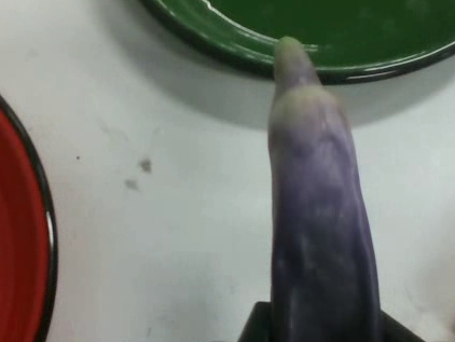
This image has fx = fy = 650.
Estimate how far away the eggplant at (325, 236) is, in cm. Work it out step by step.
True size ≈ 2.4 cm
Edges: (273, 240), (370, 234)
Apparent size = √((370 − 273)² + (240 − 234)²) = 97 px
Depth = focal length × true size ÷ apparent size = 650 × 2.4 ÷ 97 = 16.1 cm
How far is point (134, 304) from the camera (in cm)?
29.9
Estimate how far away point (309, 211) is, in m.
0.160
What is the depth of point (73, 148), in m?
0.321
